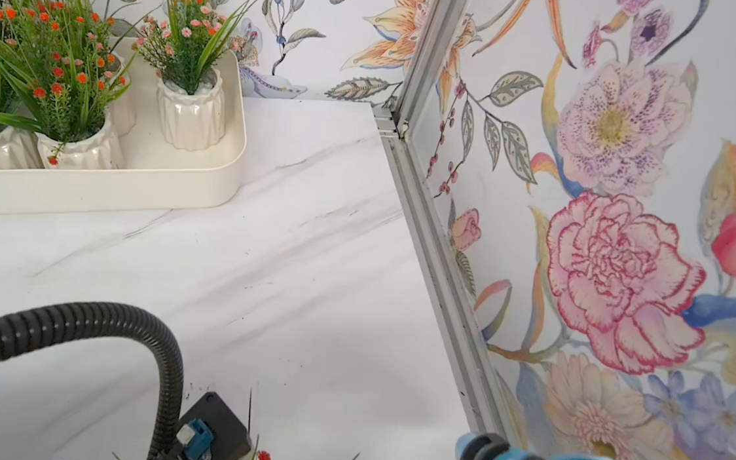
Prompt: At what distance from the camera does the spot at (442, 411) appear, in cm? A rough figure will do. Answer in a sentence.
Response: The camera sees the spot at (442, 411) at a depth of 47 cm.

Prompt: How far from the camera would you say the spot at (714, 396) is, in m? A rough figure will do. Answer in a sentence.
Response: The spot at (714, 396) sits 0.35 m from the camera.

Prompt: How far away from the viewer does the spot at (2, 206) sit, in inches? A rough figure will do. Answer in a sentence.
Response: Relative to the camera, the spot at (2, 206) sits at a depth of 17 in.

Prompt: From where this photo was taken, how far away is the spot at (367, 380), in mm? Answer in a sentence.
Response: Seen from the camera, the spot at (367, 380) lies at a depth of 462 mm.

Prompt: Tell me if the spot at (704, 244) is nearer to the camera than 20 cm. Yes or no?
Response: No

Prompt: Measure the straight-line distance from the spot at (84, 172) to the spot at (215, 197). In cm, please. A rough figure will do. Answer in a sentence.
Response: As the crow flies, the spot at (84, 172) to the spot at (215, 197) is 15 cm.

